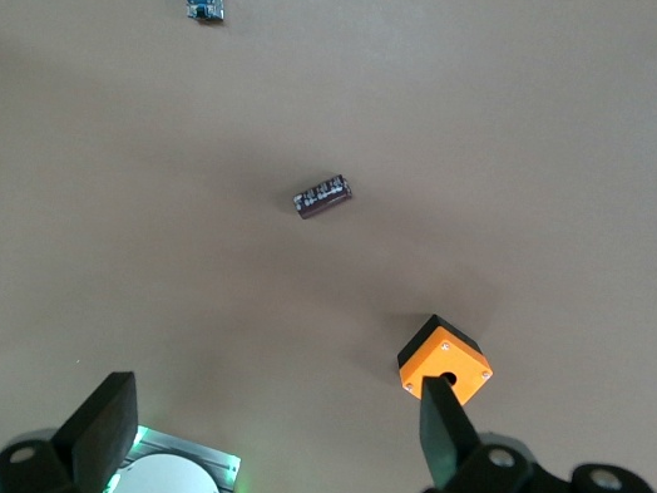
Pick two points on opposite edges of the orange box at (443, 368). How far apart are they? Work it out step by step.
True span ≈ 9.2 cm
Endpoints: (411, 340), (473, 395)
Span in the image = √((473 - 411)² + (395 - 340)²) = 83 px
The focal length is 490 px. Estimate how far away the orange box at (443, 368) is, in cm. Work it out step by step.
Distance = focal length · true span / span in the image = 490 · 9.2 / 83 = 54.3 cm
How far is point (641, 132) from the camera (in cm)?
52.8
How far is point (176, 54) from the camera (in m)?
0.534
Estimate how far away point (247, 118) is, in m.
0.548
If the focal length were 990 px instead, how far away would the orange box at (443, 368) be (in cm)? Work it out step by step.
Distance = focal length · true span / span in the image = 990 · 9.2 / 83 = 109.7 cm
